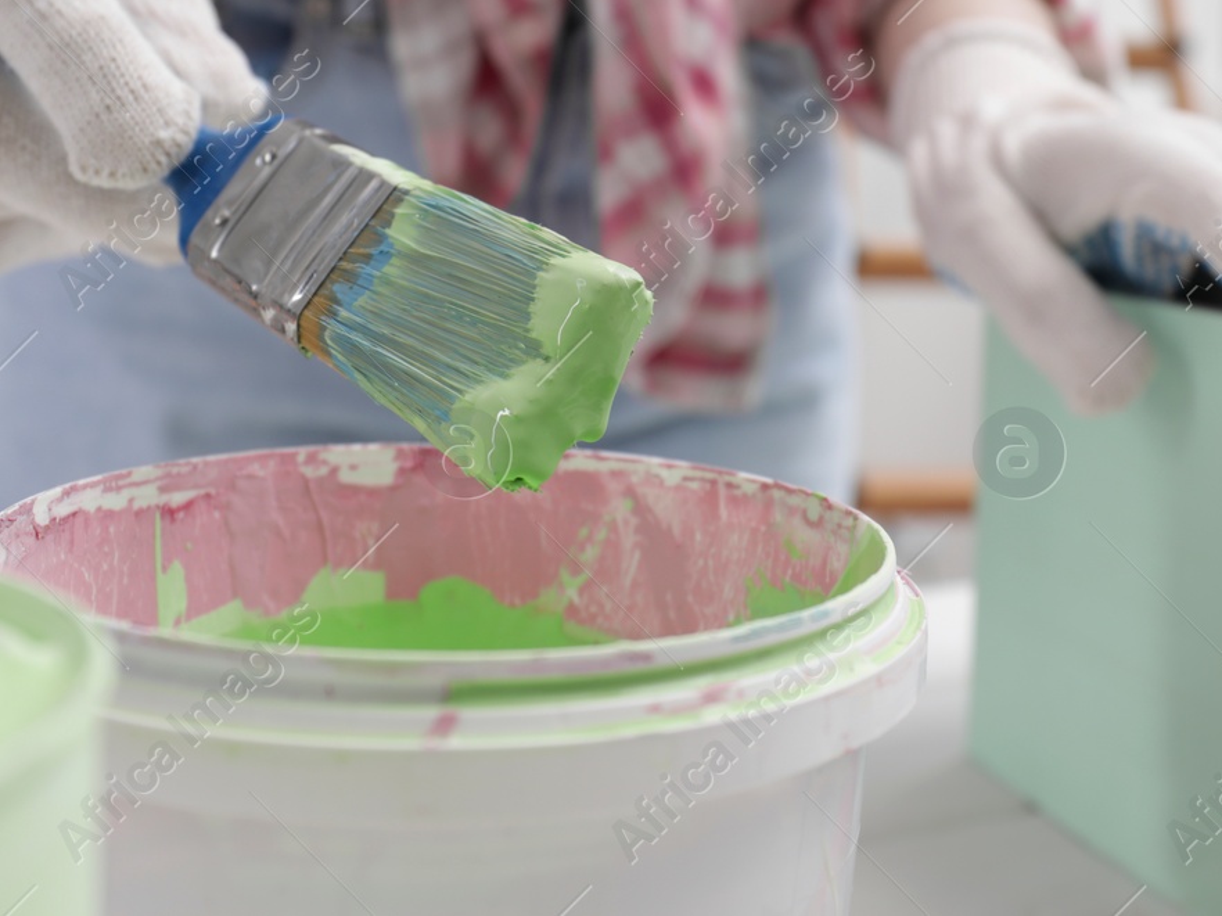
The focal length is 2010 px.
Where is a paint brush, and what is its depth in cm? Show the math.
Pixel: (416, 294)
Endpoints: (180, 165), (610, 405)
Span in the image = sqrt((610 - 180)^2 + (405 - 165)^2) = 492 px
True span ≈ 10.9 cm
Distance from the camera = focal length * true span / span in the image = 2010 * 10.9 / 492 = 44.5 cm
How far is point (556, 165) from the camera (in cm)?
76.9
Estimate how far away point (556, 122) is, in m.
0.771
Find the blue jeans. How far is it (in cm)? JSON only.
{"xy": [255, 391], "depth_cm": 73.1}
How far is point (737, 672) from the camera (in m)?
0.377
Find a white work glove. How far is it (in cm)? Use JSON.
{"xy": [1127, 214], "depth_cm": 59.9}
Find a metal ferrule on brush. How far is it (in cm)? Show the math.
Pixel: (284, 223)
Endpoints: (229, 298), (342, 143)
Span in the image = sqrt((342 - 229)^2 + (298 - 143)^2) = 192 px
True span ≈ 4.5 cm
Distance from the camera = focal length * true span / span in the image = 2010 * 4.5 / 192 = 47.1 cm
